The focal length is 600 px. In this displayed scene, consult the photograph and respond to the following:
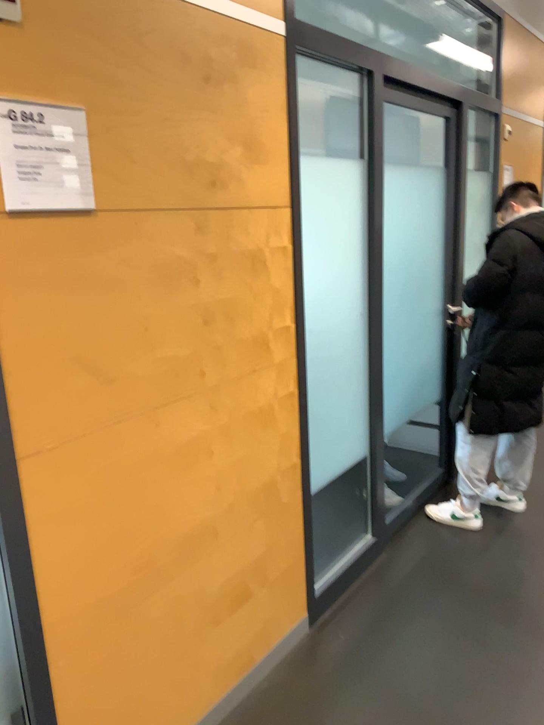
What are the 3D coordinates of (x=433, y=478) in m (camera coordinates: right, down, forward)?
(0.91, 0.69, 3.36)

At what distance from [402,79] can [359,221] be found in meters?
0.69

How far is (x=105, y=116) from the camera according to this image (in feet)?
4.44

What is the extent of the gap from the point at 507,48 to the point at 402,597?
3.62m

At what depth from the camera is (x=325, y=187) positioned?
7.18ft

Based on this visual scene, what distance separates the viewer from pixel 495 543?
2.82m

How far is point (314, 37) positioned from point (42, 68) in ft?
3.71

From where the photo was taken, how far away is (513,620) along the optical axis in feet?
7.49

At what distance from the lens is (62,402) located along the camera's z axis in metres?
1.34

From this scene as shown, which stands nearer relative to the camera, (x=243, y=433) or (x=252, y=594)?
(x=243, y=433)

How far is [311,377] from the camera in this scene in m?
2.22

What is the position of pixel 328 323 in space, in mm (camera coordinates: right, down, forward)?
(222, -121, 2309)

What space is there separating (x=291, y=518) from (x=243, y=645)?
0.45 meters

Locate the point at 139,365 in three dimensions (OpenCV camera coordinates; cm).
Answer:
(-33, 3, 151)

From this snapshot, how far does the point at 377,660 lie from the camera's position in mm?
2107

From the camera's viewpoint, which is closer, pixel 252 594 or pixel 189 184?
pixel 189 184

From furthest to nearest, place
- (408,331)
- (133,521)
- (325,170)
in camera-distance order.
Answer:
1. (408,331)
2. (325,170)
3. (133,521)

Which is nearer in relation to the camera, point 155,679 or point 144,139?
point 144,139

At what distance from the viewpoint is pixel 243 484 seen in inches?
76.2

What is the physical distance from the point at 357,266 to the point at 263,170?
768mm

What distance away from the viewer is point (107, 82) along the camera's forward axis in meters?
1.35

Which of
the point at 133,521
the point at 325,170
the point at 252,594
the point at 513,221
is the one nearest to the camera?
the point at 133,521

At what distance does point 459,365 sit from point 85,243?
7.18 feet
